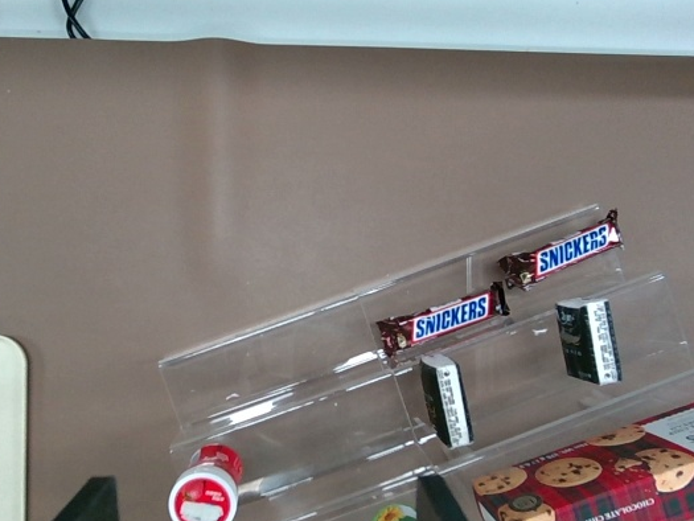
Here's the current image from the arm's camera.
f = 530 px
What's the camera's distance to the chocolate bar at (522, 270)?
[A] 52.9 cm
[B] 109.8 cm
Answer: [A] 52.9 cm
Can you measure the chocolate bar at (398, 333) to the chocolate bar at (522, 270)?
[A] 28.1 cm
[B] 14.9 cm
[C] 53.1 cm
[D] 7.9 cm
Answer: [B] 14.9 cm
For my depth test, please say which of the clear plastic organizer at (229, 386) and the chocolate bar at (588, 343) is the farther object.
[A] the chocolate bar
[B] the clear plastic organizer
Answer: [B] the clear plastic organizer
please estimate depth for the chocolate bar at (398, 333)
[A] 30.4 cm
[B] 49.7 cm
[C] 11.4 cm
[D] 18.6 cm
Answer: [B] 49.7 cm
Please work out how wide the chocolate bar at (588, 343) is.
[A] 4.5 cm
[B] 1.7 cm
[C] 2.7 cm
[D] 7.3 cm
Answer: [A] 4.5 cm
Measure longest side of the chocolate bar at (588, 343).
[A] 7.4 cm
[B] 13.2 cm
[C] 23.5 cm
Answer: [A] 7.4 cm
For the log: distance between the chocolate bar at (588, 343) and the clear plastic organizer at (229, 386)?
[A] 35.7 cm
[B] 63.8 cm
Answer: [A] 35.7 cm
